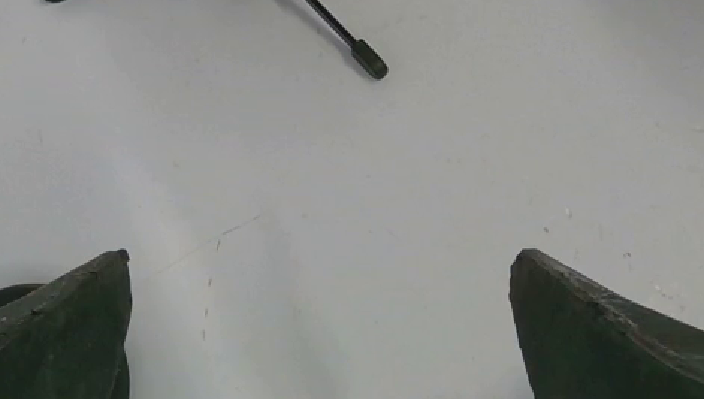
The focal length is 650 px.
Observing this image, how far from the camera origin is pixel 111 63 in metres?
0.366

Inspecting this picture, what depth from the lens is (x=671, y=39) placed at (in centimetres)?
32.7

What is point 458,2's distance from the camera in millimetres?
347

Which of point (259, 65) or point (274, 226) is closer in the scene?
point (274, 226)

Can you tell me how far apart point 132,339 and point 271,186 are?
106 millimetres

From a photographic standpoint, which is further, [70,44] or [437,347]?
[70,44]

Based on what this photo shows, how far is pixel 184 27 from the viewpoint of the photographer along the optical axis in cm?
36.6

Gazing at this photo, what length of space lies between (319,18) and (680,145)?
7.73 inches

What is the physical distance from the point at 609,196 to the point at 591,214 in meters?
0.012

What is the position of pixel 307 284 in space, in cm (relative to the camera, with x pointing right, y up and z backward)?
(-2.3, -4.2, -32.0)

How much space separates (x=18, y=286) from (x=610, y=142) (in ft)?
1.024

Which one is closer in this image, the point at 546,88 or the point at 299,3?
the point at 546,88

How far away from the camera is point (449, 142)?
0.329m

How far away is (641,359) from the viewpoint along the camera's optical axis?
8.9 cm

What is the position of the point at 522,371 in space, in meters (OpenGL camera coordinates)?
(0.077, -0.078, -0.298)

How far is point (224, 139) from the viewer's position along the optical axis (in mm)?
345

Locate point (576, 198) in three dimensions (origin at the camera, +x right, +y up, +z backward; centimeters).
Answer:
(10.8, 0.1, -31.4)

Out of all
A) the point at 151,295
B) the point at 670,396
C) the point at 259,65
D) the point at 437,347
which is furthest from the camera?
the point at 259,65

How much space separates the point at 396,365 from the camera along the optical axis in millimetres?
306

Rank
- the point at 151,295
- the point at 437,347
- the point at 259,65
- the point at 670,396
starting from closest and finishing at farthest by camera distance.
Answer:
the point at 670,396, the point at 437,347, the point at 151,295, the point at 259,65

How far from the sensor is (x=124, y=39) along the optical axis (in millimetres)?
369

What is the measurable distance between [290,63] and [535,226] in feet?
0.508

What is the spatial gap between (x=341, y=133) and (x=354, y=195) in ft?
0.112
